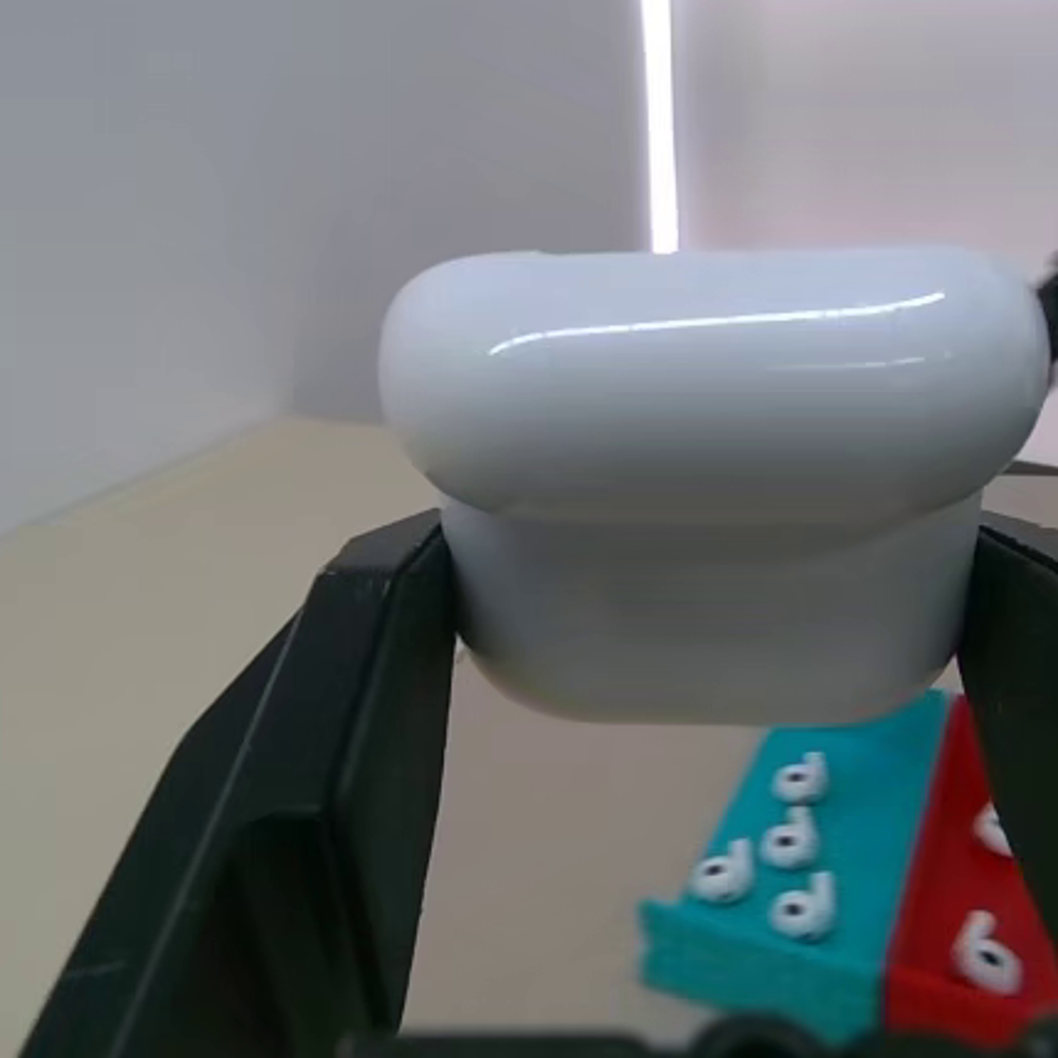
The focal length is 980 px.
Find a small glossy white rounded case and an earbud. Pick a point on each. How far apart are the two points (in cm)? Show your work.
Small glossy white rounded case: at (711, 467), depth ≈ 7.5 cm
Earbud: at (721, 879), depth ≈ 31.7 cm
Offset across the image ≈ 13.2 cm
Depth offset = 31.7 - 7.5 = 24.2 cm
Total distance = √(offset across the image² + depth offset²) = √(13.2² + 24.2²) = 27.6 cm
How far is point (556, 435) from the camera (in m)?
0.075
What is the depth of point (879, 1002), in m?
0.255
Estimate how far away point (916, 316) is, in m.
0.073
